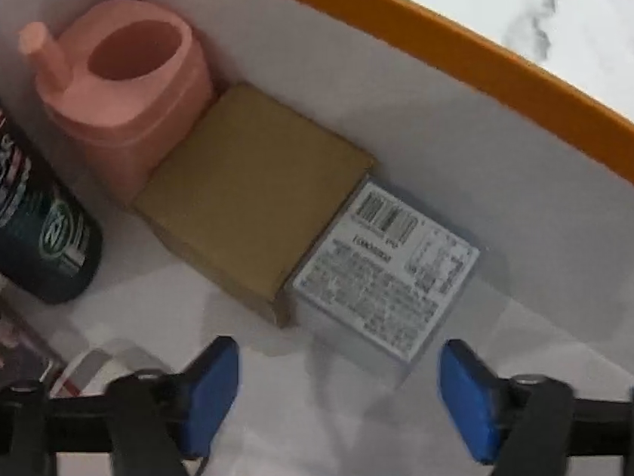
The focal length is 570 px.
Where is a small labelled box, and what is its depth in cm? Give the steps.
Pixel: (390, 282)
Endpoints: (321, 241), (442, 322)
Apparent span = sqrt((442 - 321)^2 + (322 - 241)^2) = 146 px
Actual span ≈ 4.3 cm
Distance from the camera = focal length * actual span / apparent span = 570 * 4.3 / 146 = 16.8 cm
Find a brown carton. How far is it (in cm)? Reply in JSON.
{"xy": [253, 199], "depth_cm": 17.5}
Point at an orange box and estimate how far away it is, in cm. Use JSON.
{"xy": [508, 72], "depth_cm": 11.7}
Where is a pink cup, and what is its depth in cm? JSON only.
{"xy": [126, 87], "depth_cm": 16.2}
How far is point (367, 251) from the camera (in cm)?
16.7
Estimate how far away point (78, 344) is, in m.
0.197
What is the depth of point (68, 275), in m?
0.190
